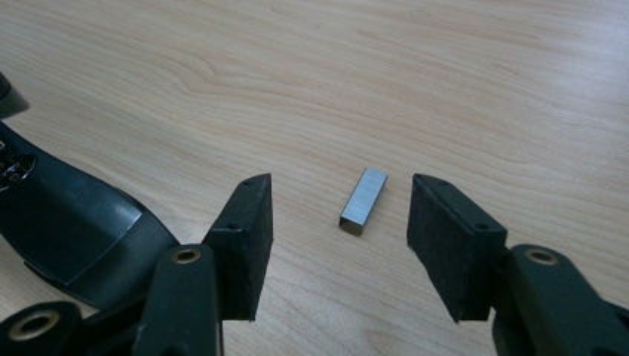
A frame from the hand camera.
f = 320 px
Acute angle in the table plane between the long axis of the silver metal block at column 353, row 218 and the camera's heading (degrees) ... 27°
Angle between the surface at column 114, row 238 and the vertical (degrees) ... 85°
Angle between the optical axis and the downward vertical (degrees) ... 38°
